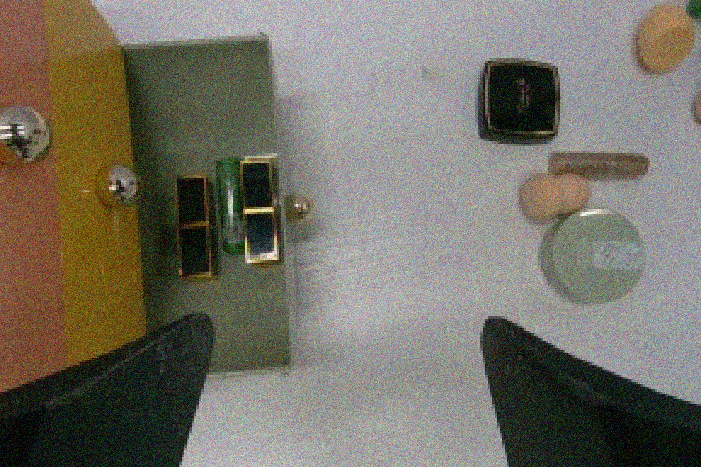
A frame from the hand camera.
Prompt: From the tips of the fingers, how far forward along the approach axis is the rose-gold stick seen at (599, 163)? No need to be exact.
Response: Roughly 23 cm ahead of the tips.

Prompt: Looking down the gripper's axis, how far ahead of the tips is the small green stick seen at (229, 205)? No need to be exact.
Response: Still 17 cm.

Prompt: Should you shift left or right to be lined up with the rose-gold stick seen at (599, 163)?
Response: Right for the rose-gold stick seen at (599, 163).

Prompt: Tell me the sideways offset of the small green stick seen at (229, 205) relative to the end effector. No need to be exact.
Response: Close to 9 cm left.

